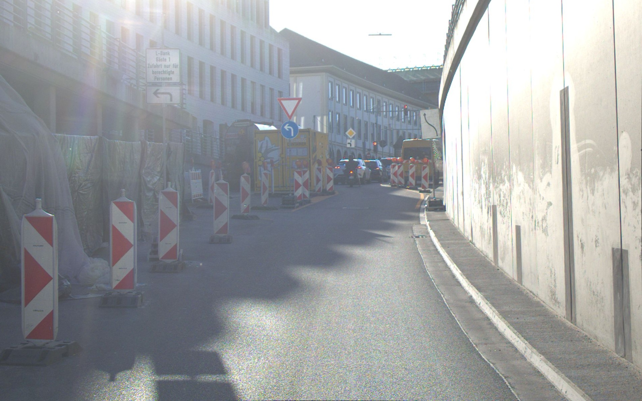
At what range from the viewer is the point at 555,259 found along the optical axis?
38.8 ft

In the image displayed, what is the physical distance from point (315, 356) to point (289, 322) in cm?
210

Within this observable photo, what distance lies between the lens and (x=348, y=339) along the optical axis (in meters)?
10.7

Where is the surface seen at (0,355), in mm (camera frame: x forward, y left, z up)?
(9570, 2663, -1323)

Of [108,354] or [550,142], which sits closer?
[108,354]

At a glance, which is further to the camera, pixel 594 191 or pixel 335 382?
pixel 594 191

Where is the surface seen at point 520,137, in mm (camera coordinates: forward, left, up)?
(14351, -2523, 731)

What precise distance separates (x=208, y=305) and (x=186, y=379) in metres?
4.41

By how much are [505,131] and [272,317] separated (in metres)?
5.31

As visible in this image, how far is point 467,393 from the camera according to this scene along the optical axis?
8079mm

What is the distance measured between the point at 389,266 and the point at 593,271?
25.5 feet

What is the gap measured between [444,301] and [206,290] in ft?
9.99

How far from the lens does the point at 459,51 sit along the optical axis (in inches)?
970

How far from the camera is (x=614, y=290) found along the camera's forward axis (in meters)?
9.13

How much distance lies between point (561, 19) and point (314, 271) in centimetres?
688

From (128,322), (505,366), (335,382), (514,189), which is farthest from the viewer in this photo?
(514,189)

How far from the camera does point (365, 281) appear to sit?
15.8 metres

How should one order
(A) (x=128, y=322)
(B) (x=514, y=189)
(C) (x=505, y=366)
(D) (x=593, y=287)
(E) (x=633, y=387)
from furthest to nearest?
(B) (x=514, y=189) > (A) (x=128, y=322) > (D) (x=593, y=287) > (C) (x=505, y=366) > (E) (x=633, y=387)

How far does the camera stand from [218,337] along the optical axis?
417 inches

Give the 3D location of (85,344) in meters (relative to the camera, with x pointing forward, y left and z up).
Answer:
(9.94, 2.03, -1.28)

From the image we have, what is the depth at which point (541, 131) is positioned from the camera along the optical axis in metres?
12.6

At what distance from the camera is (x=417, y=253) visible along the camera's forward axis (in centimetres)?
2009
